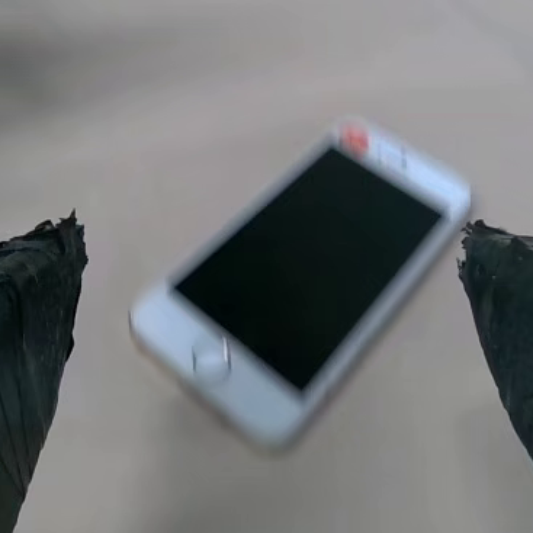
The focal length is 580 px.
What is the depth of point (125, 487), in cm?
12.0
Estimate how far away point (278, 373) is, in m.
0.148
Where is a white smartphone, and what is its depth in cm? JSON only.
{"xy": [225, 323], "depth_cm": 15.7}
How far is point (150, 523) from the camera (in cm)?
11.4
